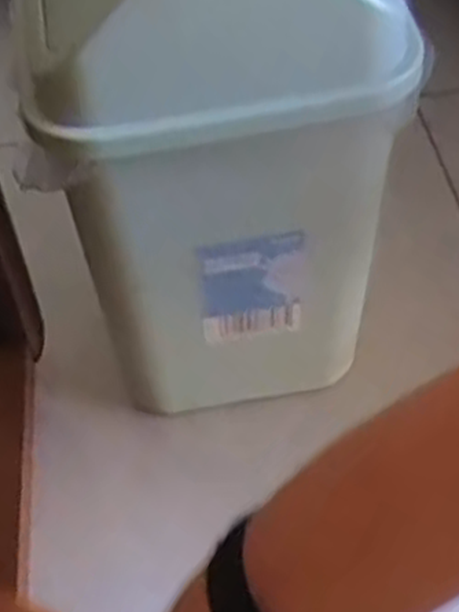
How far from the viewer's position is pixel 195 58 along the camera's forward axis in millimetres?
453

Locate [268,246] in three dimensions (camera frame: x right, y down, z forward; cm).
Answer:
(2.4, -3.6, 54.7)

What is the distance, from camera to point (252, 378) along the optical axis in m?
0.637

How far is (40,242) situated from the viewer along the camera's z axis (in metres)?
0.674

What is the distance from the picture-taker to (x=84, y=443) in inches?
26.81

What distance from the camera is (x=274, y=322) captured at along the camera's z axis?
0.605m

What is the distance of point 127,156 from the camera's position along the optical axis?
476mm

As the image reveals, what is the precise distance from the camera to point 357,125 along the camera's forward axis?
0.485 meters

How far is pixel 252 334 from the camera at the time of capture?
2.008ft

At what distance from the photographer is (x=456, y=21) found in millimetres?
1020

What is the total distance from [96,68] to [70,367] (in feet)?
1.095

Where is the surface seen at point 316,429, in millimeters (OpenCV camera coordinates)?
(67, 95, 651)

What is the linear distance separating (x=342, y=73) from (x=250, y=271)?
14.4 centimetres

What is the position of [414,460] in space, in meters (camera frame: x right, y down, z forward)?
(0.057, 0.048, 0.262)

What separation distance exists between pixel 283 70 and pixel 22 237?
11.54 inches

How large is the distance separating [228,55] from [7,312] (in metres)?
0.249
